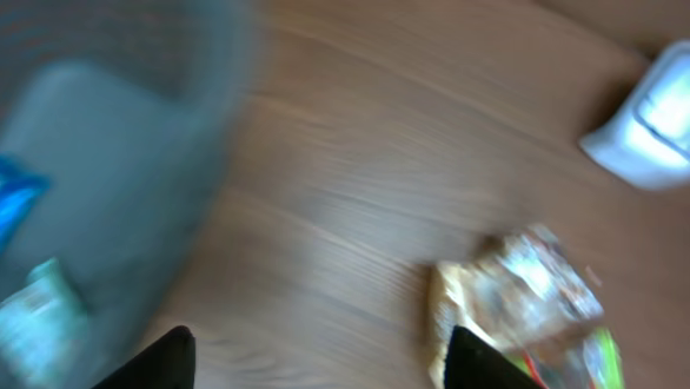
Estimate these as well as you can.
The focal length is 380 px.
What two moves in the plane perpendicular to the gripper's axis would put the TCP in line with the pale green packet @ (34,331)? 29.9 centimeters left, 21.8 centimeters down
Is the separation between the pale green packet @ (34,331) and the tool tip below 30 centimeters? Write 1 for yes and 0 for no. 0
